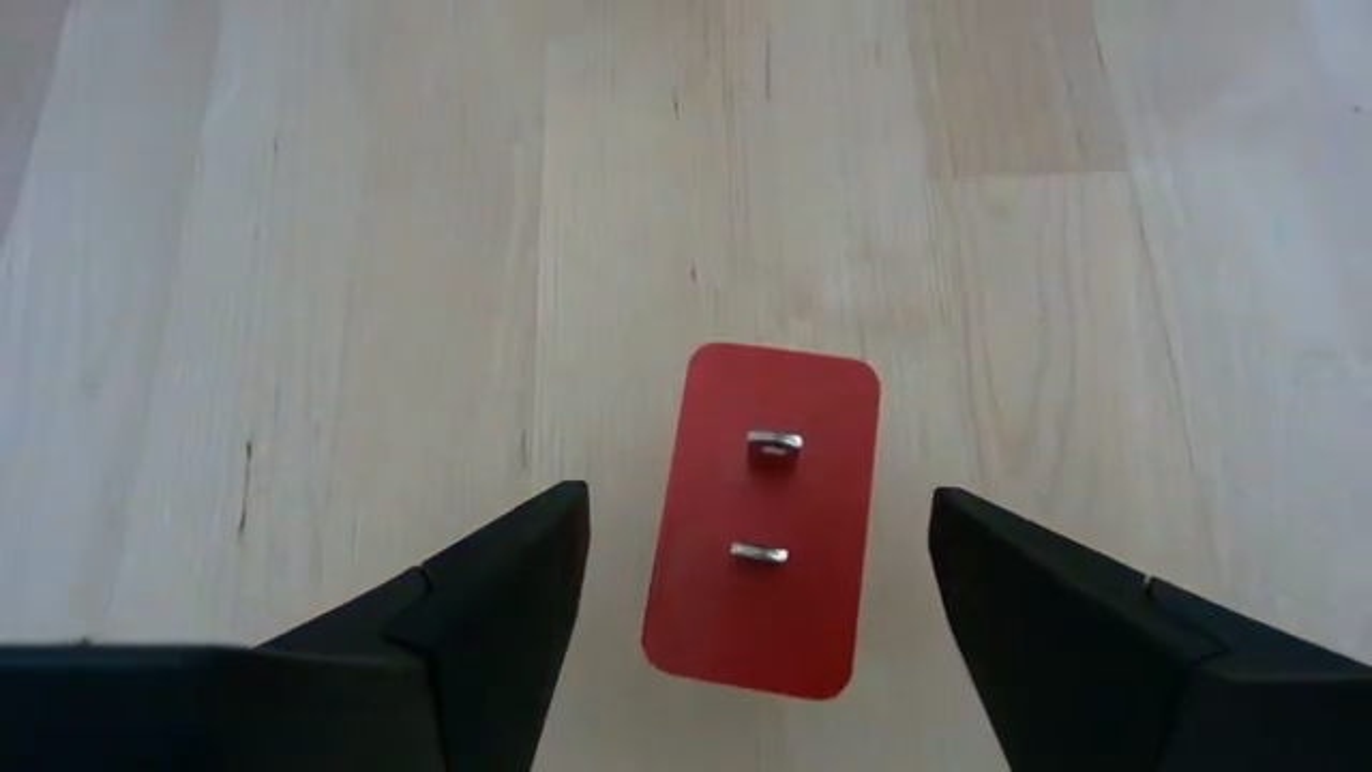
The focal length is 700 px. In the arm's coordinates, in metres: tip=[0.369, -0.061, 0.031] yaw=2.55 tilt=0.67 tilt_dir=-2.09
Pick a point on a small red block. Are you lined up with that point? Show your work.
Small red block: at (764, 522)
Going straight down, the gripper lands at: (756, 514)
Gap right in the picture ~ 0.001 m
Gap up in the picture ~ -0.003 m
Picture right, in the arm's axes = (cos(yaw), sin(yaw)) = (cos(2.55), sin(2.55)) = (-0.830, 0.558)
Picture up, in the arm's axes = (-sin(yaw), cos(yaw)) = (-0.558, -0.830)
Move = gap right * picture right + gap up * picture up = 0.001 * (-0.830, 0.558) + (-0.003) * (-0.558, -0.830) = (0.001, 0.003) m
Goal = tip + move = (0.369, -0.061) + (0.001, 0.003) = (0.370, -0.058) m
Length of the move = sqrt(0.001**2 + 0.003**2) = 0.003 m
Lined up (within 0.02 m)? 0.003 < 0.02, so yes
